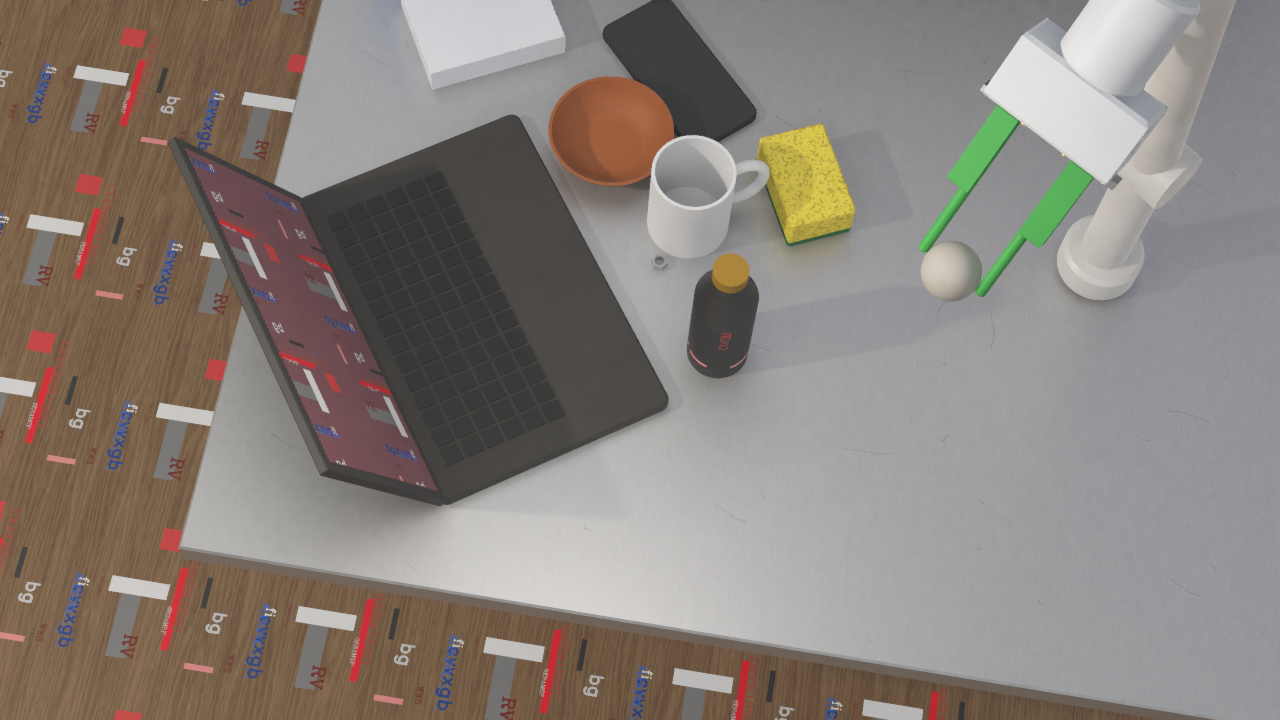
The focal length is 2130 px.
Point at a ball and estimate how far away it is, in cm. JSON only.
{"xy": [951, 271], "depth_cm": 148.1}
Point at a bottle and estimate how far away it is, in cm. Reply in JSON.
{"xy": [722, 318], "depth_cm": 175.9}
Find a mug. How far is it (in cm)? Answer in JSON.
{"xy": [696, 184], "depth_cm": 193.0}
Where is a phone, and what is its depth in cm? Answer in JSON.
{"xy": [679, 70], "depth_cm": 198.1}
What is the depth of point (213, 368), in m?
2.57
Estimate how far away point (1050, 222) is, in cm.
144.7
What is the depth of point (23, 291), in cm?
260.6
